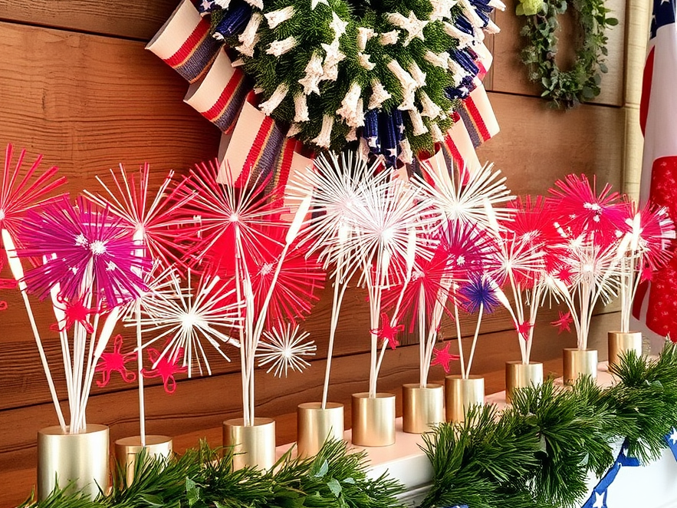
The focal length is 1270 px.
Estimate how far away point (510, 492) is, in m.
1.54
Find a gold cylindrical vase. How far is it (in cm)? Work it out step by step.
Pixel: (73, 460)
Endpoints: (38, 469), (108, 452)
Size in pixels = sqrt((108 - 38)**2 + (469 - 452)**2) = 72 px
True size ~ 6.7 cm
Distance from the camera = focal length * true size / size in pixels = 1270 * 6.7 / 72 = 118.2 cm
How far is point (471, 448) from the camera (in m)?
1.51
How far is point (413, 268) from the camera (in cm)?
148.0
